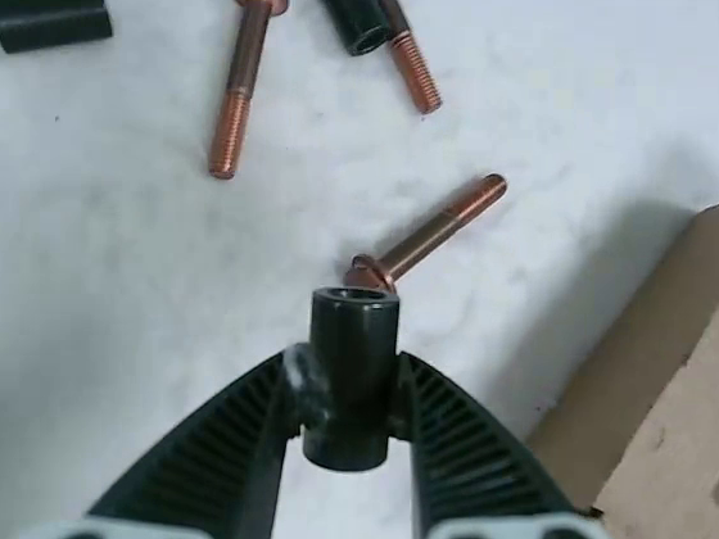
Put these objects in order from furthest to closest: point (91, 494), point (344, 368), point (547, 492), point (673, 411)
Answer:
point (673, 411)
point (91, 494)
point (344, 368)
point (547, 492)

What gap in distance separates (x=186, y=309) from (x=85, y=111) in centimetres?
7.3

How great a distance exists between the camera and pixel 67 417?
0.553 ft

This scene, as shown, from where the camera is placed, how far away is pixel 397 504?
188 mm

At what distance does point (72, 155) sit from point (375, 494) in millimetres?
146

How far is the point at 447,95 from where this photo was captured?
0.747 feet

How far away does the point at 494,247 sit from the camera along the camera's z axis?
0.717 feet

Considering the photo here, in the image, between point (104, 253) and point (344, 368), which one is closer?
point (344, 368)

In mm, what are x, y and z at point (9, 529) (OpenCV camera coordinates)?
(-96, 72, 159)

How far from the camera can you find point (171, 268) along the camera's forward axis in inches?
7.30

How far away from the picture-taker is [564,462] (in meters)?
0.178

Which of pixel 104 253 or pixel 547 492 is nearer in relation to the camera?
pixel 547 492

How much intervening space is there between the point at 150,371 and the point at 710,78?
270 millimetres

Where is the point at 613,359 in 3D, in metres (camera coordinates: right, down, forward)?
(0.089, 0.032, 0.203)

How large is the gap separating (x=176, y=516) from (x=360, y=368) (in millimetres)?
46

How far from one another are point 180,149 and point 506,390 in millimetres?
141

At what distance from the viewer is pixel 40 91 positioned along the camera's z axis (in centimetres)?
18.7

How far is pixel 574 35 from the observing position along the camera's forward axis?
252mm

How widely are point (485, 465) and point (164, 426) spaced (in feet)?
0.378

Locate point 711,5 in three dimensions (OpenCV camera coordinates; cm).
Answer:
(16.9, -12.7, 27.9)

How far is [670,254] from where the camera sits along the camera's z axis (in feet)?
0.767

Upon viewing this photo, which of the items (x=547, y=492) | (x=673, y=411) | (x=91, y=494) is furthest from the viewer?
(x=673, y=411)

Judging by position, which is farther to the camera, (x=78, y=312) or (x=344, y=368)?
(x=78, y=312)
